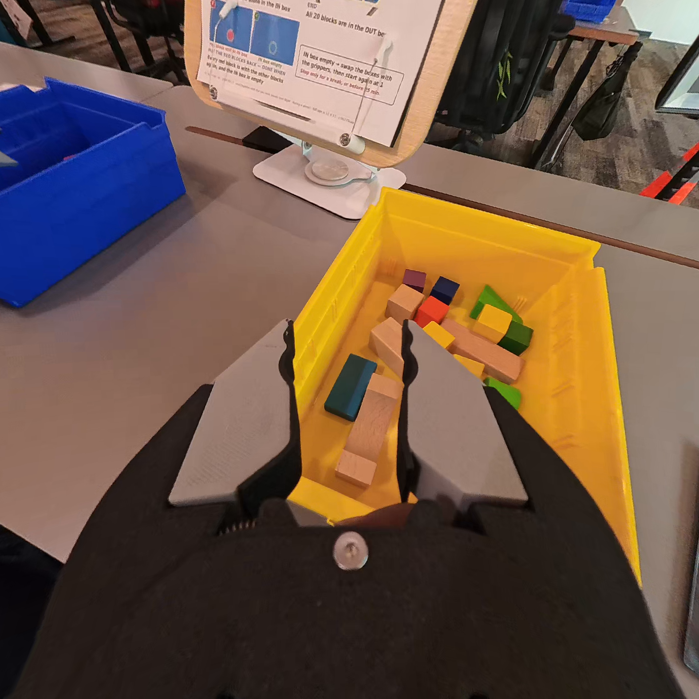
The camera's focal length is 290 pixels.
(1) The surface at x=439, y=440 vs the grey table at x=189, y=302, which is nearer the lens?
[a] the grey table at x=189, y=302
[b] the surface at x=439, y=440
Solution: b
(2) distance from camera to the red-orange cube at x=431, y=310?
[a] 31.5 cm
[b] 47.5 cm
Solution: a
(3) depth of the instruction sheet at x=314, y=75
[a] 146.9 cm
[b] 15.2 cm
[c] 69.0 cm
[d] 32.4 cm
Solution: d
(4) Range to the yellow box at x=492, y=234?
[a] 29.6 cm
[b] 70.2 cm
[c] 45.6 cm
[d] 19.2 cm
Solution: a
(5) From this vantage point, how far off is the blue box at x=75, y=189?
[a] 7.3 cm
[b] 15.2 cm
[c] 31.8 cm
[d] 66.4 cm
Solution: c
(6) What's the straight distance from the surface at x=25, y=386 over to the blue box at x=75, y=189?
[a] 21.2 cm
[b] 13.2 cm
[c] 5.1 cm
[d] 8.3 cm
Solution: a
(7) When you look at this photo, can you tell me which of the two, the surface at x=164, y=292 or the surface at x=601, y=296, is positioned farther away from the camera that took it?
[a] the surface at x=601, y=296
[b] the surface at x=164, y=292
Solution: b
